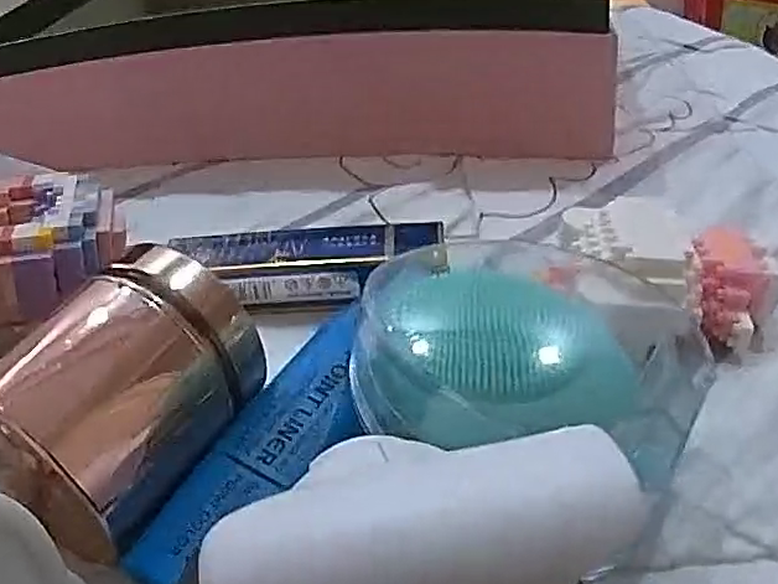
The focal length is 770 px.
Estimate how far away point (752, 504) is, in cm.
13.6
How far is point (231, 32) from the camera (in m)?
0.244
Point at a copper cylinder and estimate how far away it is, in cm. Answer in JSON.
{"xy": [112, 399], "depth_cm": 13.4}
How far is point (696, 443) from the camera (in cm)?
15.0
